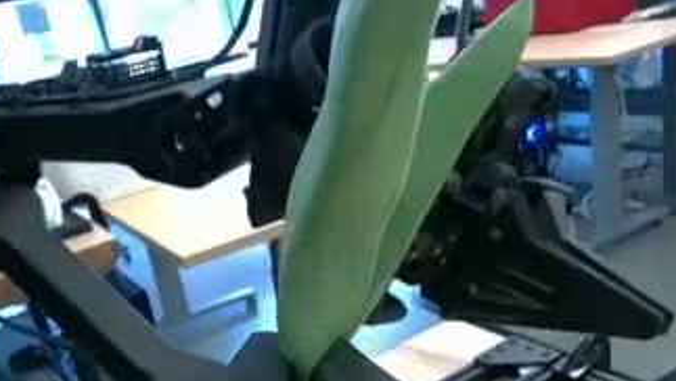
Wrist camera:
Is the distance from the camera to the tulip stem at x=381, y=132 greater than the distance to the surface at x=637, y=124? Answer yes or no. Answer: No.
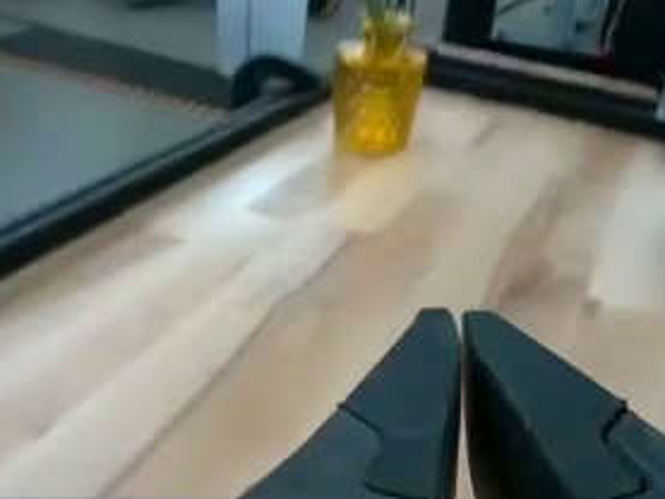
Is the distance from the camera to the surface at x=512, y=377 greater than the distance to the surface at x=658, y=104? Answer yes or no. Answer: No.
